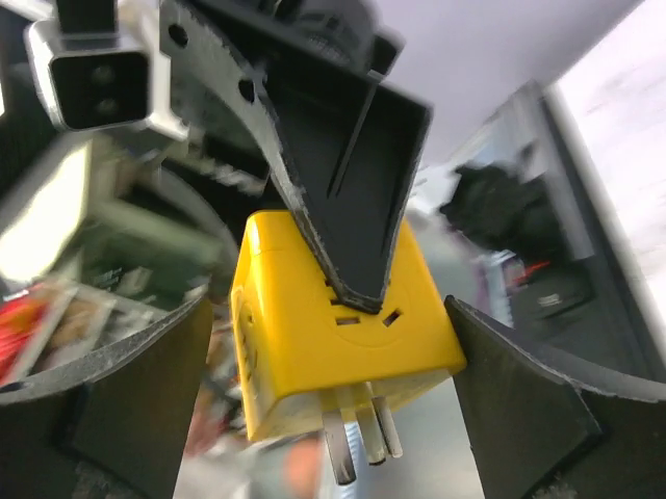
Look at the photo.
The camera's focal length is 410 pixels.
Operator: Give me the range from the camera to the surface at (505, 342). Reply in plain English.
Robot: About 9.7 centimetres.
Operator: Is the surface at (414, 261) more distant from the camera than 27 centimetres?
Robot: no
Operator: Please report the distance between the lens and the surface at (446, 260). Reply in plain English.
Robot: Approximately 64.0 centimetres.
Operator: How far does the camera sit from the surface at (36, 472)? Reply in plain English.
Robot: The depth is 6.3 centimetres.
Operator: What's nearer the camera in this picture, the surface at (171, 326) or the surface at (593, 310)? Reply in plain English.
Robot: Going with the surface at (171, 326).
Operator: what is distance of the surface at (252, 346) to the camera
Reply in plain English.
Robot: Around 12.3 centimetres.
